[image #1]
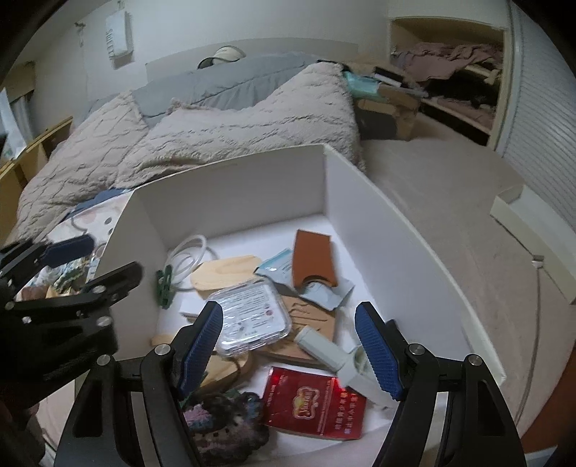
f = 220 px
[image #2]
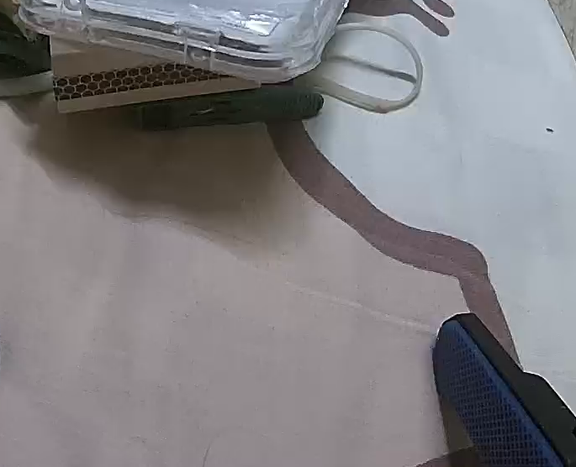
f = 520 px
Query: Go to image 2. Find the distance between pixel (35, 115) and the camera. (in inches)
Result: It's roughly 5.1 in from the lens.
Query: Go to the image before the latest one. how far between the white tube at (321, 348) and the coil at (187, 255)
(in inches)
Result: About 9.0 in, straight-line.
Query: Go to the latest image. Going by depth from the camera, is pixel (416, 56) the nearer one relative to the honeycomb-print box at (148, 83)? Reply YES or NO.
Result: NO.
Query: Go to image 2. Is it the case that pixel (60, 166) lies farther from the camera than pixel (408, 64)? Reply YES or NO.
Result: NO.
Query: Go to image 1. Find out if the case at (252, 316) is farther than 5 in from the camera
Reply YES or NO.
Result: YES.
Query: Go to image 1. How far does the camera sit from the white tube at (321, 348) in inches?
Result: Roughly 6.5 in.
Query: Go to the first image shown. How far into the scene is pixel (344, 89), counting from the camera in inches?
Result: Around 16.4 in.
